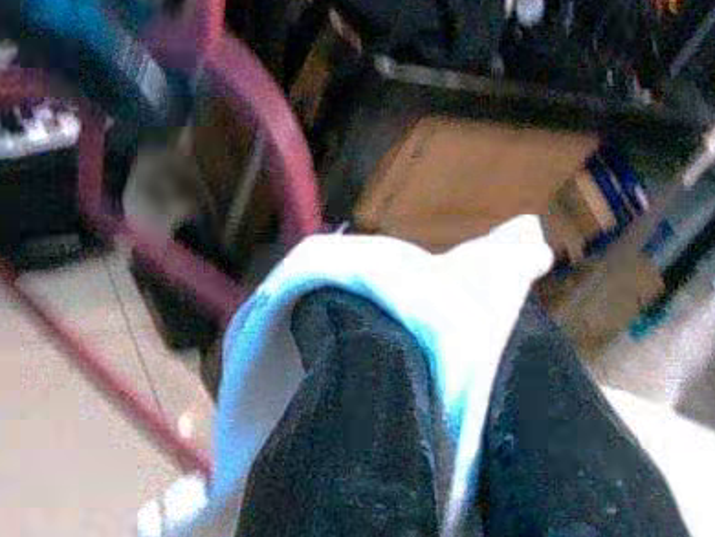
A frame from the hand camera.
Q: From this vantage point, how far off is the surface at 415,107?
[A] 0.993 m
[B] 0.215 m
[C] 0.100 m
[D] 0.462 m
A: A
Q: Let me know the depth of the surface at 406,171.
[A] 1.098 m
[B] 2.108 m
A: A
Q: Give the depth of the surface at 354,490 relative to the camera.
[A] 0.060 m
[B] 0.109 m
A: A
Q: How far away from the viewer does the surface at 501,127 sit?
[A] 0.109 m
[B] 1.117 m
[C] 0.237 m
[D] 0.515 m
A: B
